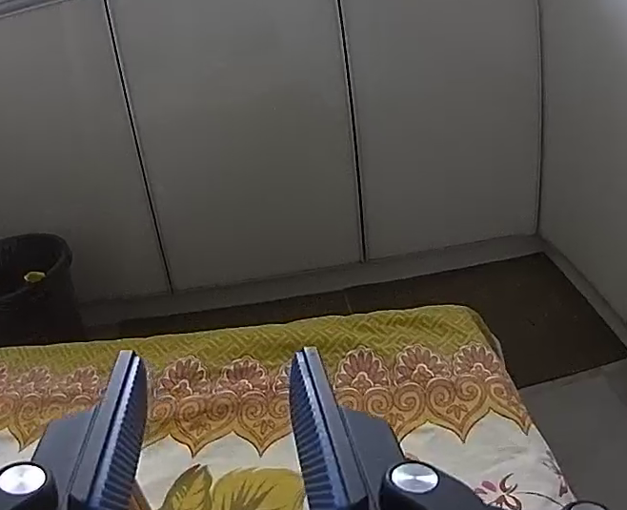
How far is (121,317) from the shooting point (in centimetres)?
119.6

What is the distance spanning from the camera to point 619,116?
84.8 centimetres

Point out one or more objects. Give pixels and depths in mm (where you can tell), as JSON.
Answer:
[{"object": "floral yellow-and-pink cloth", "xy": [231, 358], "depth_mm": 617}, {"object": "black waste bin", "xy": [7, 275]}, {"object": "white cabinet doors", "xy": [240, 118], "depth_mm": 1033}]

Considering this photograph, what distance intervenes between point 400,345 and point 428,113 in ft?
1.980

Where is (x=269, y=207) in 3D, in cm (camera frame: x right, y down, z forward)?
(-8.5, -9.1, 112.6)

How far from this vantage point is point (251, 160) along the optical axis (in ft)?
3.523

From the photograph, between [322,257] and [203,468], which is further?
[322,257]

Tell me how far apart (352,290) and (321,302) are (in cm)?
7.4

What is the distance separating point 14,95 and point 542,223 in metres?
1.103

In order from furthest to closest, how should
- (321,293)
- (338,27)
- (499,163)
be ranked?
1. (321,293)
2. (499,163)
3. (338,27)

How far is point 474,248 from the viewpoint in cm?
126.3

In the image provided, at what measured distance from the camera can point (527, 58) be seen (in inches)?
41.50

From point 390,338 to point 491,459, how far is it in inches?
7.49

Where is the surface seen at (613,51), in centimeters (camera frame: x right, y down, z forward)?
(49.5, -31.4, 82.0)

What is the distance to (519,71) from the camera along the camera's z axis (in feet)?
3.497

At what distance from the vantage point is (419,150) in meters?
1.117

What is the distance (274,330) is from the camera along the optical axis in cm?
64.2

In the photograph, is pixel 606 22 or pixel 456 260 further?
pixel 456 260
